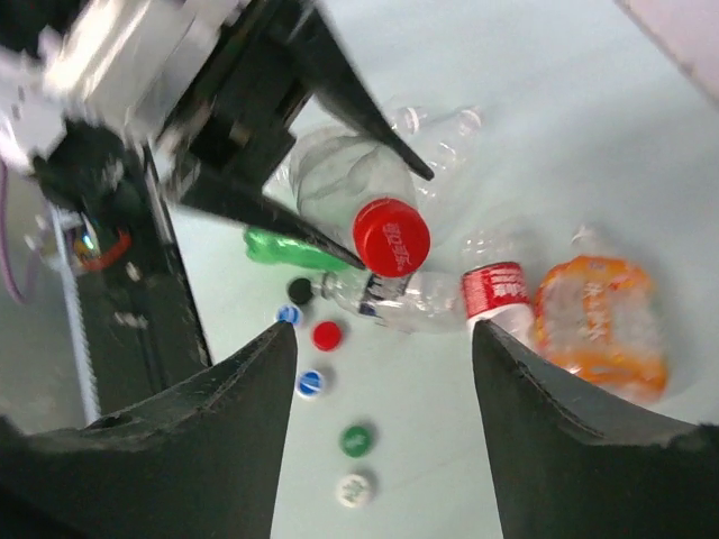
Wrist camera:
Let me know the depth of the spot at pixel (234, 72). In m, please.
0.200 meters, roughly.
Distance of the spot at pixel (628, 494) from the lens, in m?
Roughly 0.052 meters.
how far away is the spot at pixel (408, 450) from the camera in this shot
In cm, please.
Somewhere near 47.3 centimeters.
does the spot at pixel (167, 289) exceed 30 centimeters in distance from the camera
Yes
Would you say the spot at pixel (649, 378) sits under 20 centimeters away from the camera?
No
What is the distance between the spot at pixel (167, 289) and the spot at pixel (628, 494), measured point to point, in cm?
About 56.7 centimeters apart.
